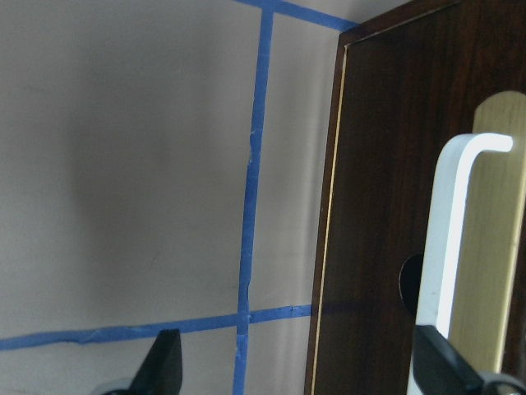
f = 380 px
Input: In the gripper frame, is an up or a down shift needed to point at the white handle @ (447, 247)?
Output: Move the gripper up.
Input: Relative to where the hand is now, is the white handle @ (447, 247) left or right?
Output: Right, judging by the image.
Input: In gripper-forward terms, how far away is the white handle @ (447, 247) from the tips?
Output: It's 1.0 cm.
